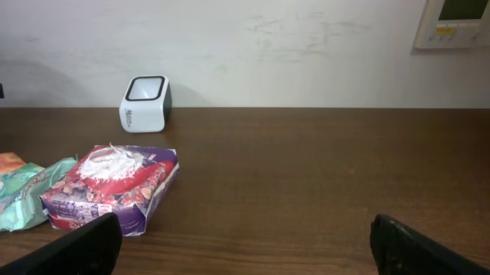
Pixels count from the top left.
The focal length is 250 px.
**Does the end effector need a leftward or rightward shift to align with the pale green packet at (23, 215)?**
Left

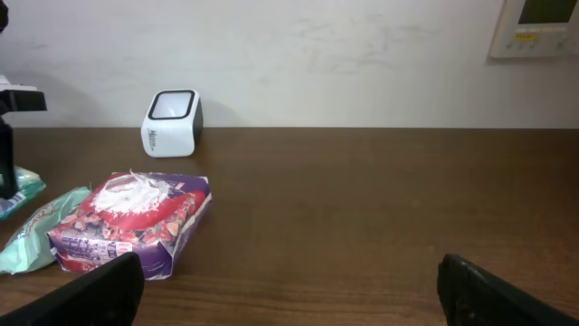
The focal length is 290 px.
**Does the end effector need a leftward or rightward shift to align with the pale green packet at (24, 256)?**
Left

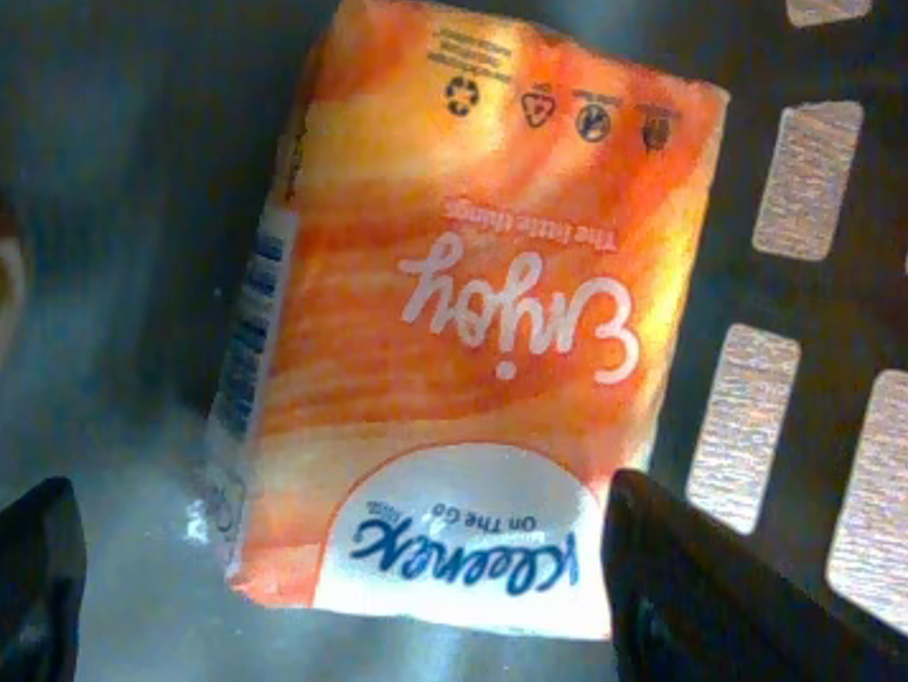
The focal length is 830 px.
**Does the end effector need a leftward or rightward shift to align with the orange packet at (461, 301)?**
Right

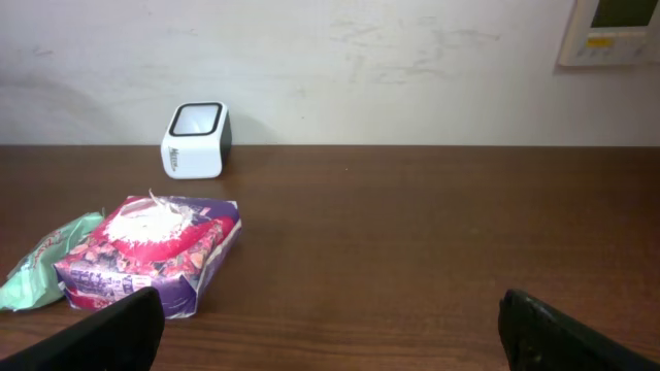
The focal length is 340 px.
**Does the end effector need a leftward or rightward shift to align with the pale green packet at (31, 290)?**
Left

